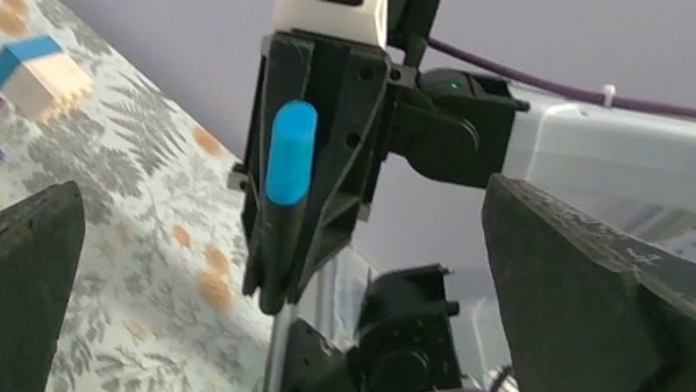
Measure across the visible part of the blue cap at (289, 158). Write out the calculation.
True size ≈ 4.2 cm
Opposite edges: (285, 206), (296, 100)
Apparent size = sqrt((296 - 285)^2 + (206 - 100)^2) = 107 px
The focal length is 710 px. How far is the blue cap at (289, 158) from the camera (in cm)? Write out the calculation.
Depth = focal length * true size / apparent size = 710 * 4.2 / 107 = 27.9 cm
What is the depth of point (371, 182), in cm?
38.1
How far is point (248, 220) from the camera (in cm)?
36.7
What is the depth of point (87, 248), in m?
0.504
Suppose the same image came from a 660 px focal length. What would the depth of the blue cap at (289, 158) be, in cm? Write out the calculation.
Depth = focal length * true size / apparent size = 660 * 4.2 / 107 = 25.9 cm
